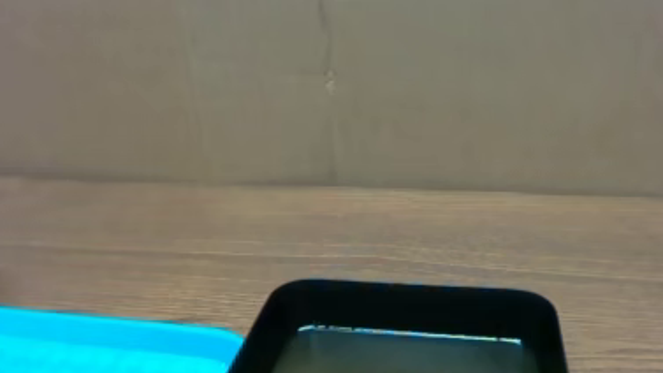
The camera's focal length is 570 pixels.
Q: How much larger is the depth of point (387, 152) than that of point (500, 234)?
A: Approximately 3.9 inches.
Q: How much larger is the depth of point (225, 222) than that of point (633, 273)?
A: Approximately 5.6 inches.
Q: How much larger is the depth of point (635, 148) than that of point (364, 336)?
A: Approximately 6.3 inches.
Q: Could you work out the distance between point (623, 162) and point (387, 152)?
A: Somewhere around 9.6 inches.
Q: What is the distance between the camera and point (623, 162)?
A: That's 22.0 inches.
Q: I'd like to know the distance between point (635, 148) and point (633, 273).
A: That's roughly 6.6 inches.
